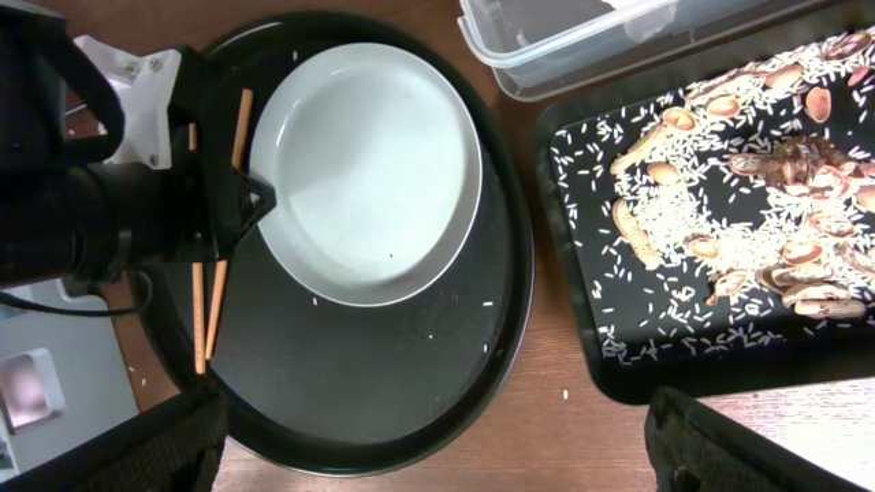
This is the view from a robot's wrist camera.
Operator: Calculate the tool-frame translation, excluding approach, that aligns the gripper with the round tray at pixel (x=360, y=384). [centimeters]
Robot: left 6.1 centimeters, then down 18.2 centimeters
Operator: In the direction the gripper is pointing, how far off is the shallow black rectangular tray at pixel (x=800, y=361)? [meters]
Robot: approximately 0.132 meters
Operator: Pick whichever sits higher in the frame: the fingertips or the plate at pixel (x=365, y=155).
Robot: the plate at pixel (x=365, y=155)
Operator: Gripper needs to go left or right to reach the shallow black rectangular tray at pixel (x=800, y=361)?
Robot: right
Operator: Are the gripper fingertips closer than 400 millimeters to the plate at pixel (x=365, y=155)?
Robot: yes
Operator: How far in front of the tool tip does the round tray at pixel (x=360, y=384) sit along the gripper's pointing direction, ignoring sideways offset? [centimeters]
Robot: approximately 20.9 centimeters
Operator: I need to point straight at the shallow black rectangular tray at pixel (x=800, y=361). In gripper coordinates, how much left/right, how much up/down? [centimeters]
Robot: right 21.0 centimeters, then down 9.5 centimeters
